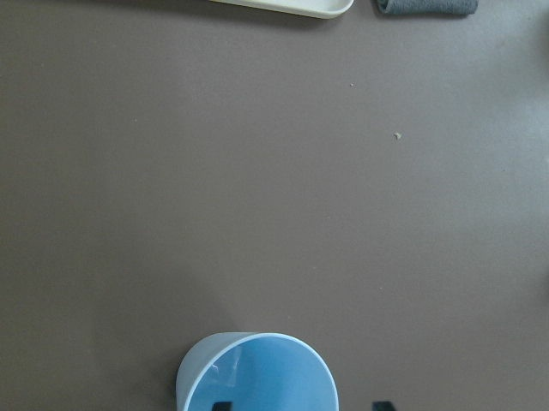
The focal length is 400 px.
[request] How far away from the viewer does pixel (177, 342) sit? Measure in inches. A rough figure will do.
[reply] Pixel (177, 342) sits about 10 inches away.
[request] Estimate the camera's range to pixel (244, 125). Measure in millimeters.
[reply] That's 289 millimeters.
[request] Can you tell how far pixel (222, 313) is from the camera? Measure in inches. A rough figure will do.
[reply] Pixel (222, 313) sits about 10 inches away.
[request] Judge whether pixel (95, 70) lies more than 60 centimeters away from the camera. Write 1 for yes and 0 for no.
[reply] 0
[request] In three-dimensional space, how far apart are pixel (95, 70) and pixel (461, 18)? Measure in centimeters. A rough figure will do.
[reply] Somewhere around 35 centimeters.
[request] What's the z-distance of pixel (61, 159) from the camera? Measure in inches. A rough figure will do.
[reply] Pixel (61, 159) sits about 9 inches away.
